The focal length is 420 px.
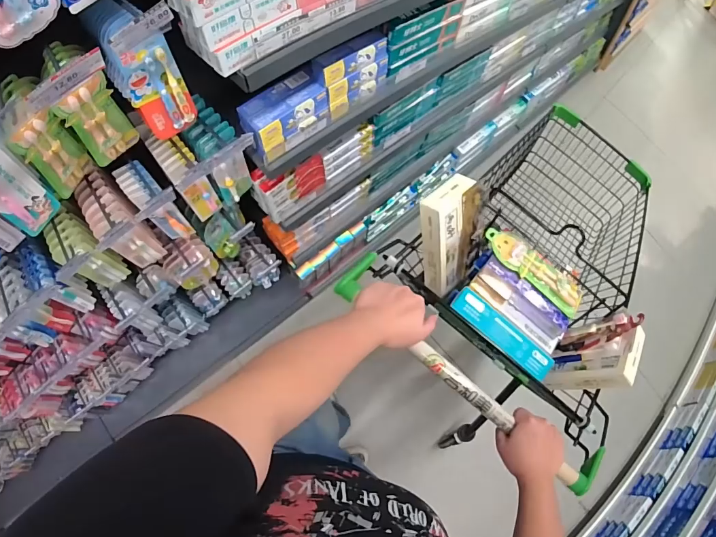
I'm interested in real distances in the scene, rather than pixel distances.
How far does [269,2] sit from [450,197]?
429 millimetres

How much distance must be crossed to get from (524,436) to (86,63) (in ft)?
2.38

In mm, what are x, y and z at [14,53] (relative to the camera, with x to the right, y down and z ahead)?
(-432, -275, 344)

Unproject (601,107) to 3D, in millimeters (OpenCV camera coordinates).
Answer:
(1310, -822, 1827)

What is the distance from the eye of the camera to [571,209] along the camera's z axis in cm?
116.7

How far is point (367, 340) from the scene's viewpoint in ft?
1.61

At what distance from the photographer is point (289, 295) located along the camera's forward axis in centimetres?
138.4

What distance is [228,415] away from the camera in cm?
28.1

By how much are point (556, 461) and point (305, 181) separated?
2.472 feet

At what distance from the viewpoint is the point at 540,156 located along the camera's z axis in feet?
3.75

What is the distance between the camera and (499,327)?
2.212 feet

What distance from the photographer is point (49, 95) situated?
33.9 centimetres

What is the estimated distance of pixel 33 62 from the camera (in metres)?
0.39

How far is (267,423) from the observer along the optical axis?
1.036 feet

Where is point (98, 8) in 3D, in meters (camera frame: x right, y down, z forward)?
(-0.344, -0.355, 0.405)

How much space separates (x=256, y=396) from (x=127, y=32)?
403mm
